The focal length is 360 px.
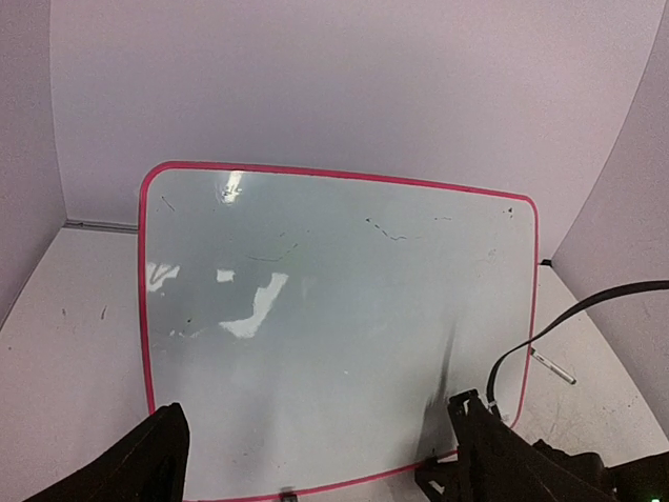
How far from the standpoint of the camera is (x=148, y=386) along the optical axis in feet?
0.774

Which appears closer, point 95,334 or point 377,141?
point 95,334

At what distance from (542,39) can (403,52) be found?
282 mm

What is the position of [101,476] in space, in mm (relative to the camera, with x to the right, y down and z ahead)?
(-47, 46, 52)

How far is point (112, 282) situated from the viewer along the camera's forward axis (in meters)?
0.479

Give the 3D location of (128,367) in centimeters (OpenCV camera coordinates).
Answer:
(-25.5, 14.7, 38.0)

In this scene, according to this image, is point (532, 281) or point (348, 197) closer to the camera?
point (348, 197)

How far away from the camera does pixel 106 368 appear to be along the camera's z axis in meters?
0.368

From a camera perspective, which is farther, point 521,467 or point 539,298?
point 539,298

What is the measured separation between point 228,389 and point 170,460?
190mm

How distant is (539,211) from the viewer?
0.751m

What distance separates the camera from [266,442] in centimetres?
27.4

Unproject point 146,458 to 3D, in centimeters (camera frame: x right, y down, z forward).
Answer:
(-4.5, 5.1, 6.9)

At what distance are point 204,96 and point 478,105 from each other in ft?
1.554

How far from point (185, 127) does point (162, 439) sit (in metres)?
0.557

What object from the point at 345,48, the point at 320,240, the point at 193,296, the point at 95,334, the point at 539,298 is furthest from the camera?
the point at 539,298

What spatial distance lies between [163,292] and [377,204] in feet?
0.600

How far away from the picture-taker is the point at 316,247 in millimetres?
278

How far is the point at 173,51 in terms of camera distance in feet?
1.487

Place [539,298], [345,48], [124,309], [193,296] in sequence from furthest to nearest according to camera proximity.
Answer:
[539,298]
[345,48]
[124,309]
[193,296]

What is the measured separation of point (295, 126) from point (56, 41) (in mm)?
449

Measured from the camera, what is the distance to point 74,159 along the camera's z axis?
1.712 feet

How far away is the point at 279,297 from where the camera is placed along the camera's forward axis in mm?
270
